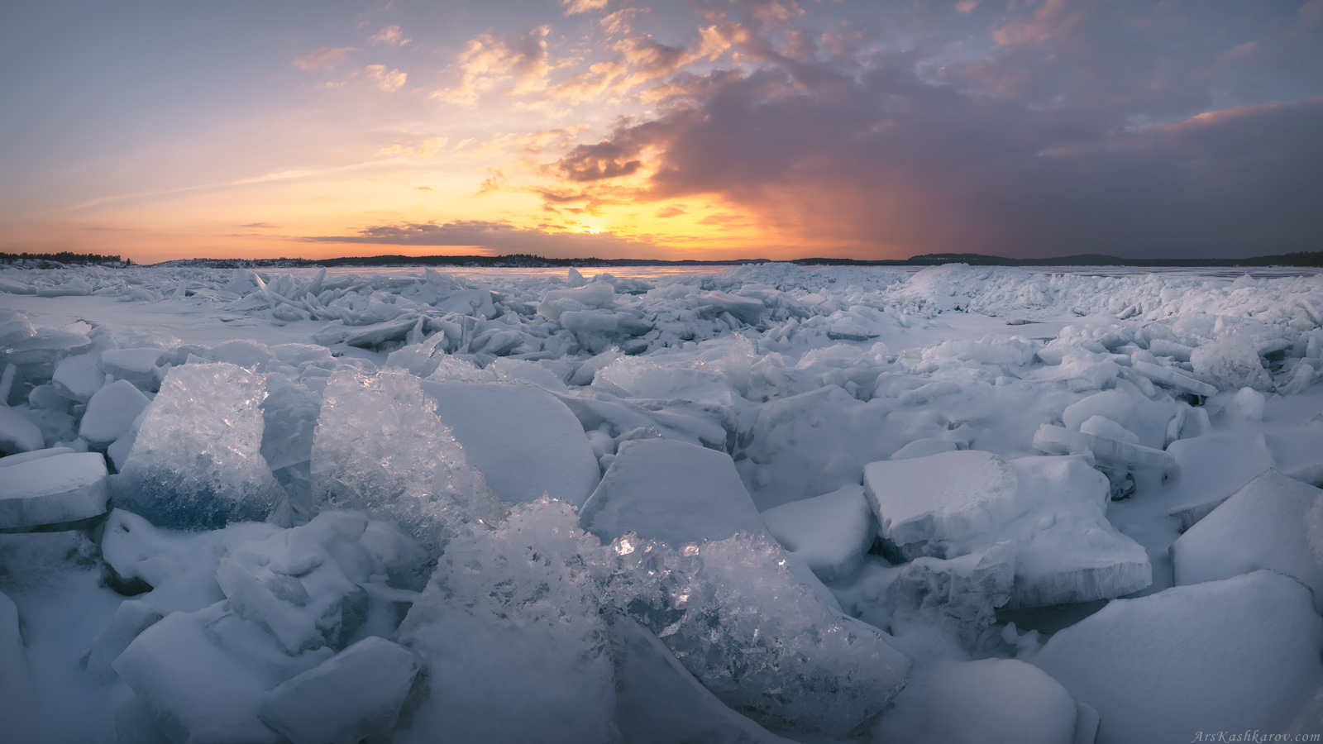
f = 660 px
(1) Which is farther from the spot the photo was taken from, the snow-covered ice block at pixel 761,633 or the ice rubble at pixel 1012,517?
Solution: The ice rubble.
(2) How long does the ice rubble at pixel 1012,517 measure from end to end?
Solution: 0.8m.
